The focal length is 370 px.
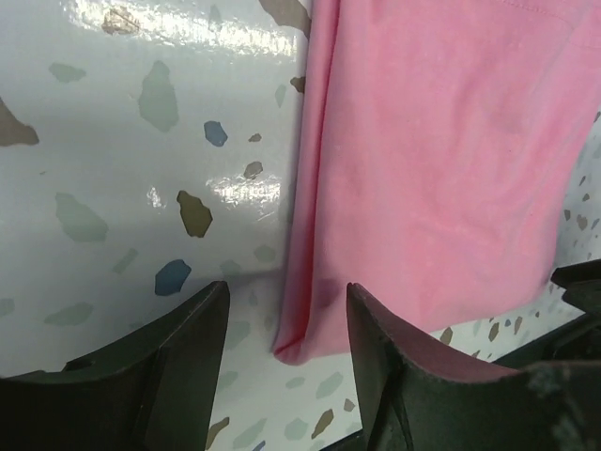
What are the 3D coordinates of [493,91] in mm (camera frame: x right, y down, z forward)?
(96, -71, 187)

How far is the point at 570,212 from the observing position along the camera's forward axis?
0.320m

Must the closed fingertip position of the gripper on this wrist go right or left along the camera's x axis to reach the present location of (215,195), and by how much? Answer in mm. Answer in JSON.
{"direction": "left", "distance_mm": 26}

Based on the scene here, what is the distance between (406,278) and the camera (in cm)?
18.8

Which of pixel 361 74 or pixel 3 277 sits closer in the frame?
pixel 3 277

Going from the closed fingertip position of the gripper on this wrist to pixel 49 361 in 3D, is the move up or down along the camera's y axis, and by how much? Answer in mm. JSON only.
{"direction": "down", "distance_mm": 21}

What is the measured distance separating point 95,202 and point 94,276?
1.03 inches

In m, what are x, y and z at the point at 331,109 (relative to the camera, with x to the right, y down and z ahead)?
(0.010, -0.047, 0.143)

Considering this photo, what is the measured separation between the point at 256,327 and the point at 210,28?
0.122 metres

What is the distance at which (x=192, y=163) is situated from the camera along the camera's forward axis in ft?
0.427

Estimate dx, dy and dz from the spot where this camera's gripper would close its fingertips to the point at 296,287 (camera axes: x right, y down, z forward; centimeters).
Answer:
(0.3, 0.3, 1.9)

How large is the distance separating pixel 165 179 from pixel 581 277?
0.321m

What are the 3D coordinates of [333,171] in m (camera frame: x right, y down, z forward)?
(0.011, -0.023, 0.148)

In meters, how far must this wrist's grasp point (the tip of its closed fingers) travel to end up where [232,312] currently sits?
0.029

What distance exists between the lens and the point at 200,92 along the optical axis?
0.407ft

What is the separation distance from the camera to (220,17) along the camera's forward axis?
120 millimetres

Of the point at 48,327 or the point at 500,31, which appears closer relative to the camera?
the point at 48,327

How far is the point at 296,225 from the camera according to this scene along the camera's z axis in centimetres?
15.9

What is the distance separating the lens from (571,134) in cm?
23.7

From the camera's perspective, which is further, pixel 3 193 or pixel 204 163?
pixel 204 163

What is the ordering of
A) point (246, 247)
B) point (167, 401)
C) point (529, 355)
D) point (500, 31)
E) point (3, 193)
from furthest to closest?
point (529, 355)
point (500, 31)
point (246, 247)
point (3, 193)
point (167, 401)

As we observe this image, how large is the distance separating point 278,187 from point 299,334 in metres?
0.071

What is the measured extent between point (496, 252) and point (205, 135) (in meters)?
0.190

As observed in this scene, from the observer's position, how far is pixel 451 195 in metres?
0.196

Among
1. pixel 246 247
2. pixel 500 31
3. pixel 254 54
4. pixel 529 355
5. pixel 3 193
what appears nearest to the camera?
pixel 3 193

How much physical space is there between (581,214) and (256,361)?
0.330m

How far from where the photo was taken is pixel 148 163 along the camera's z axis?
12.2 cm
